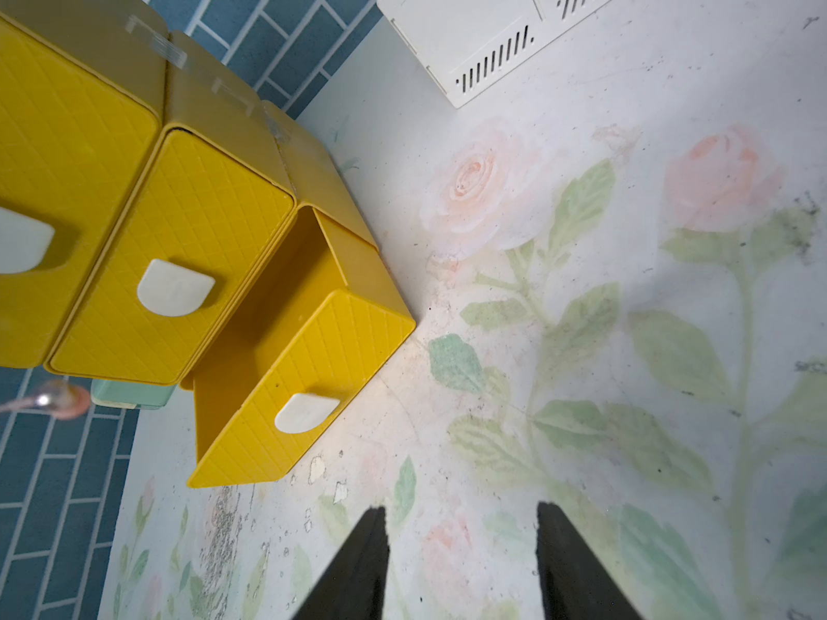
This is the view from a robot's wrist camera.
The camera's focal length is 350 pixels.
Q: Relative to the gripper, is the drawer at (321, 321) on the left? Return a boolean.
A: true
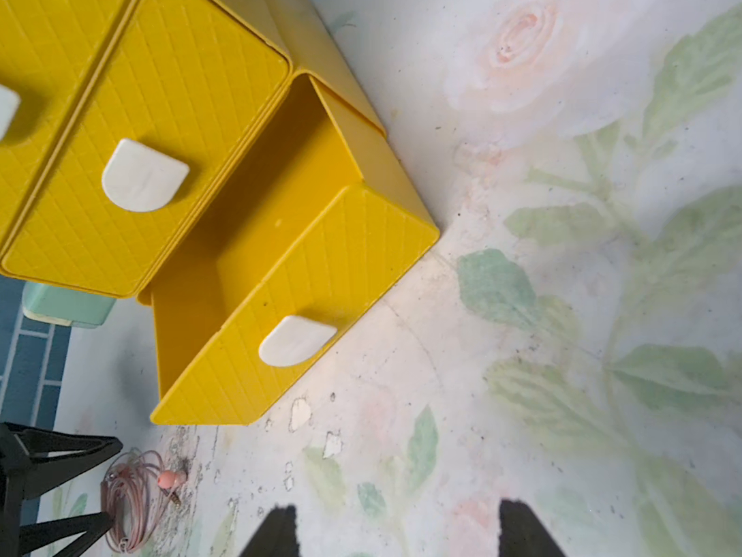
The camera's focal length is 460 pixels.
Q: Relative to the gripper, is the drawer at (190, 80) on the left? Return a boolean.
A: true
